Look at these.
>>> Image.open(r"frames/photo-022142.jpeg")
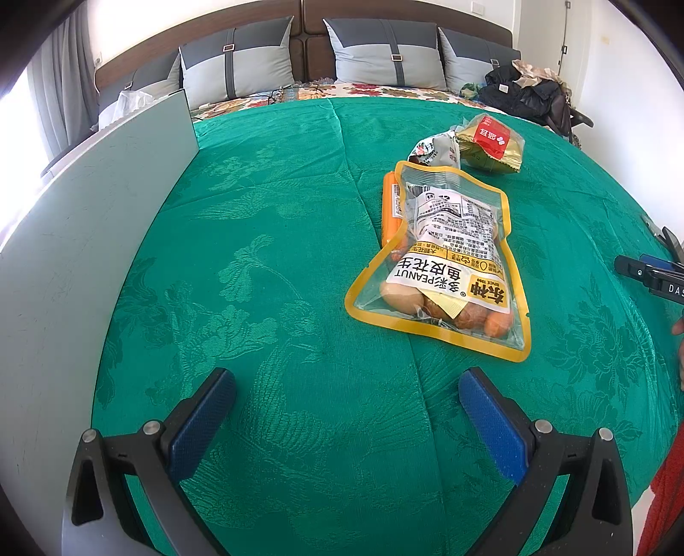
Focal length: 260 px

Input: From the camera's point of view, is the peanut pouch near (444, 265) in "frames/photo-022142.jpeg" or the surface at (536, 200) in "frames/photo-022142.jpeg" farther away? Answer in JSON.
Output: {"estimate": "surface at (536, 200) in \"frames/photo-022142.jpeg\""}
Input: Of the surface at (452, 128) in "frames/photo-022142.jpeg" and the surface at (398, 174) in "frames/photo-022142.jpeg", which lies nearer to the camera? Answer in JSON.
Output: {"estimate": "surface at (398, 174) in \"frames/photo-022142.jpeg\""}
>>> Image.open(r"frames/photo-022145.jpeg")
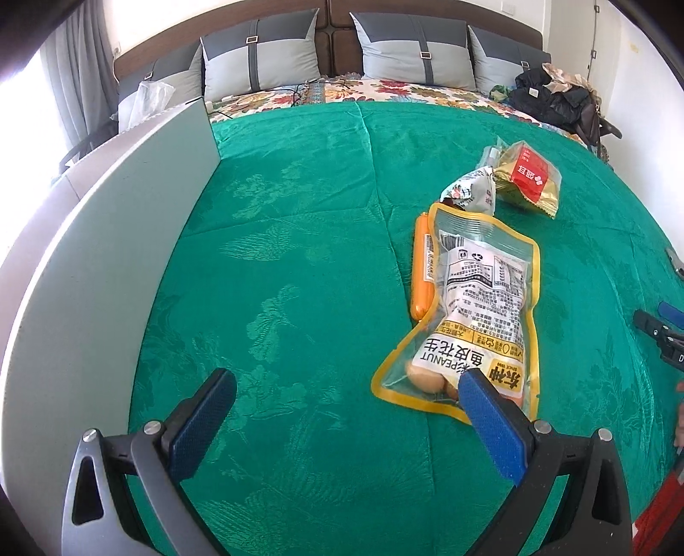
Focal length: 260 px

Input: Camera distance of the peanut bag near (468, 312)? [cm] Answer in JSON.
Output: {"estimate_cm": 13.1}
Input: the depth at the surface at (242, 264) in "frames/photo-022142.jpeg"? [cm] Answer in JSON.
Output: {"estimate_cm": 15.6}
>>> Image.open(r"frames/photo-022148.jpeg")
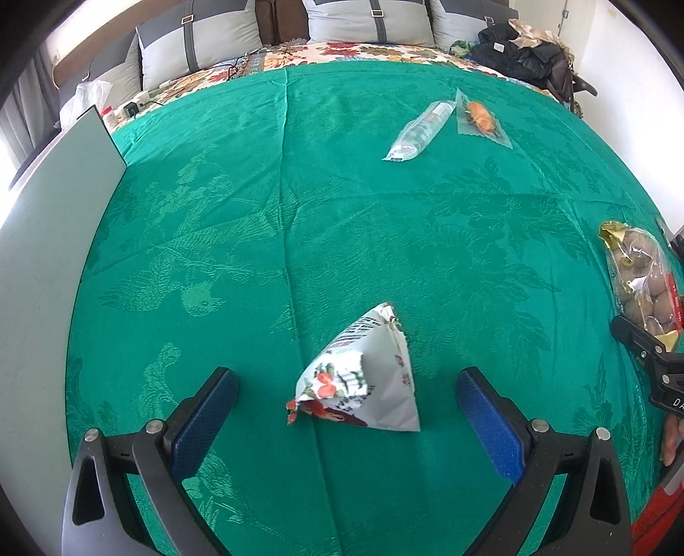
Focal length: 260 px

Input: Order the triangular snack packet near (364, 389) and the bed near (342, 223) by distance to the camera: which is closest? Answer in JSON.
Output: {"estimate": "triangular snack packet"}
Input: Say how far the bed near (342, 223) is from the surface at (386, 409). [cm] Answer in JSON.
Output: {"estimate_cm": 10.6}
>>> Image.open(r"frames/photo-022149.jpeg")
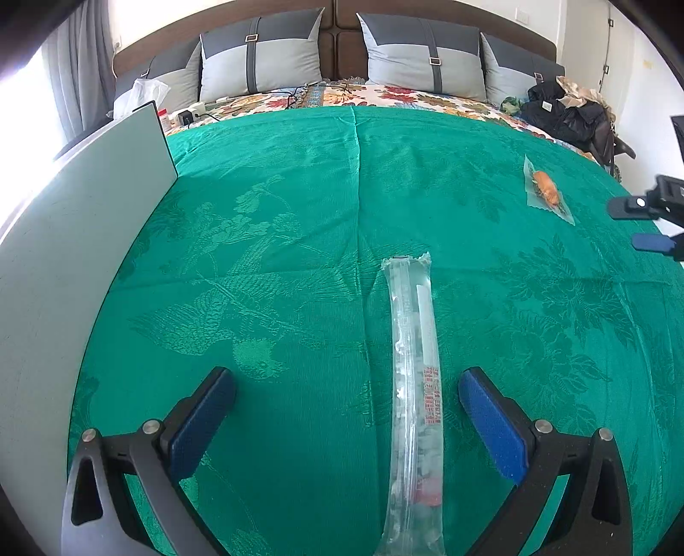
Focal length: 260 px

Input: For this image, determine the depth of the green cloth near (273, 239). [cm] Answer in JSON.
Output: {"estimate_cm": 16.4}
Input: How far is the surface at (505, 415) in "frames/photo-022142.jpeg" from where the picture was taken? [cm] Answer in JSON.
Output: {"estimate_cm": 6.7}
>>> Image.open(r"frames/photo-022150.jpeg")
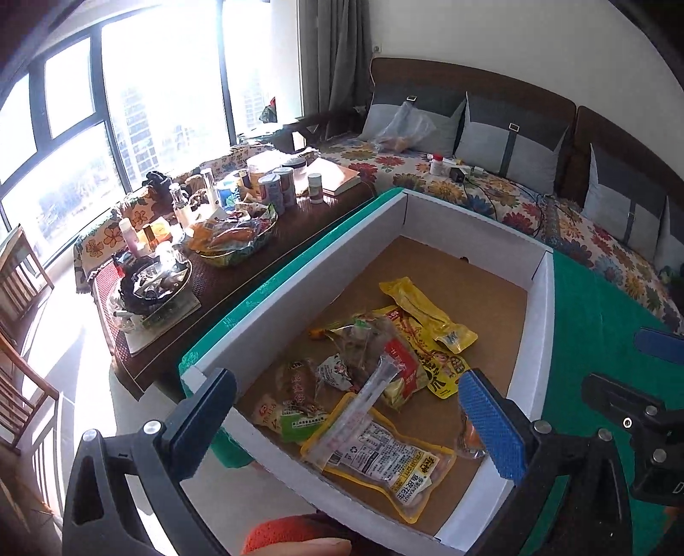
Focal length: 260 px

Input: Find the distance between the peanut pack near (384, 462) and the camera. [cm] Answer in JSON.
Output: {"estimate_cm": 23.1}
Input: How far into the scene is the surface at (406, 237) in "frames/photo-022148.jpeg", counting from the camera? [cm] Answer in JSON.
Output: {"estimate_cm": 14.5}
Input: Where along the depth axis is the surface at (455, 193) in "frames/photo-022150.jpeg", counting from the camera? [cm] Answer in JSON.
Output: {"estimate_cm": 88.0}
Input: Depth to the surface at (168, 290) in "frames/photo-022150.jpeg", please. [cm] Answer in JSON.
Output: {"estimate_cm": 46.9}
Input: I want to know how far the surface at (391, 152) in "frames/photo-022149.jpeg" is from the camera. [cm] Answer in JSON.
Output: {"estimate_cm": 24.1}
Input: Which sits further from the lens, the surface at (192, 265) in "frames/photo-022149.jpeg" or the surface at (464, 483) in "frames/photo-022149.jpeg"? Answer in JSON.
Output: {"estimate": "surface at (192, 265) in \"frames/photo-022149.jpeg\""}
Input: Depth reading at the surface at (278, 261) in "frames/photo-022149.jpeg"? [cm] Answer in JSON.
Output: {"estimate_cm": 15.2}
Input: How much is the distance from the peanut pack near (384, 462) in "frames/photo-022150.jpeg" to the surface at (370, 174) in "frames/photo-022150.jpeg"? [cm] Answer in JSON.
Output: {"estimate_cm": 104.6}
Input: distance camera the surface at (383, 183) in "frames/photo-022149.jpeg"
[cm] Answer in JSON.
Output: {"estimate_cm": 20.4}
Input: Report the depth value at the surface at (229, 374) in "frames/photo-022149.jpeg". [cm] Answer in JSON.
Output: {"estimate_cm": 10.4}
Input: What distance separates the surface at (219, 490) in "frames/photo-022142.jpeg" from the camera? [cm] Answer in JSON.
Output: {"estimate_cm": 7.9}
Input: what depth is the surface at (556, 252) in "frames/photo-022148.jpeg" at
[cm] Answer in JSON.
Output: {"estimate_cm": 14.2}
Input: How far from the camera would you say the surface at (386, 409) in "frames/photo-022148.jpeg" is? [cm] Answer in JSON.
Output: {"estimate_cm": 8.2}
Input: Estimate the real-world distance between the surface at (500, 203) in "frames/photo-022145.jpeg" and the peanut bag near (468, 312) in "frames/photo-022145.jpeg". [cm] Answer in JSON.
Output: {"estimate_cm": 16.6}
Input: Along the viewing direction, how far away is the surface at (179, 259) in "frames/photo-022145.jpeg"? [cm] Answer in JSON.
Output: {"estimate_cm": 19.6}
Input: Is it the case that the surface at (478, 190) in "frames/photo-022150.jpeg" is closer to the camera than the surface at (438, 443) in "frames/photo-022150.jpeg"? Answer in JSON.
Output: {"estimate": false}
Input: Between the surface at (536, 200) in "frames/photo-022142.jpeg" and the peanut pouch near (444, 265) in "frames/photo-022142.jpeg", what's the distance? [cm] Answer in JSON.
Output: {"estimate_cm": 19.3}
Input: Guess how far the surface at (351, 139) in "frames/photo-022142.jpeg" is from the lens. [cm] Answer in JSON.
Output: {"estimate_cm": 27.5}
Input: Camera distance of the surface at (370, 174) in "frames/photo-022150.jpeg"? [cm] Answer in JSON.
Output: {"estimate_cm": 102.4}
